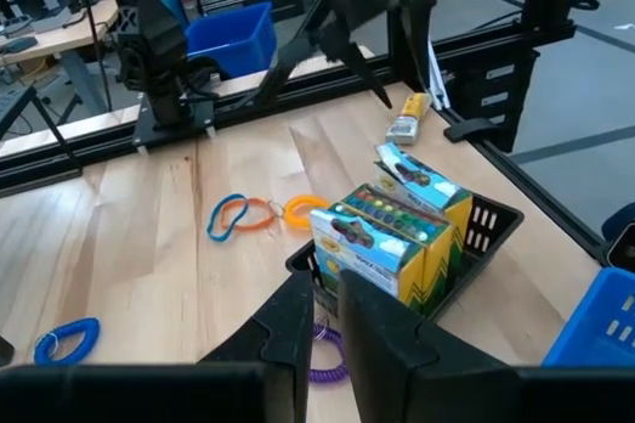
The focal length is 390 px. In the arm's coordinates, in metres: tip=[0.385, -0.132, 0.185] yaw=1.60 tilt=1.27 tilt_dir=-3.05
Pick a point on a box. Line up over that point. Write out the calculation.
Box: pixel (400, 259)
Going straight down, the gripper lands: below the image
Error right in the image ~ 0.036 m
Error up in the image ~ 0.087 m
Image right, in the arm's axes = (cos(yaw), sin(yaw)) = (cos(1.60), sin(1.60)) = (-0.029, 1.000)
Image up, in the arm's axes = (-sin(yaw), cos(yaw)) = (-1.000, -0.029)
Move = error right * image right + error up * image up = 0.036 * (-0.029, 1.000) + 0.087 * (-1.000, -0.029) = (-0.088, 0.033) m
Target = tip + move = (0.385, -0.132) + (-0.088, 0.033) = (0.297, -0.099) m
Distance to move = sqrt((-0.088)**2 + 0.033**2) = 0.094 m
Lined up before moving (within 0.02 m)? 0.094 >= 0.02, so no
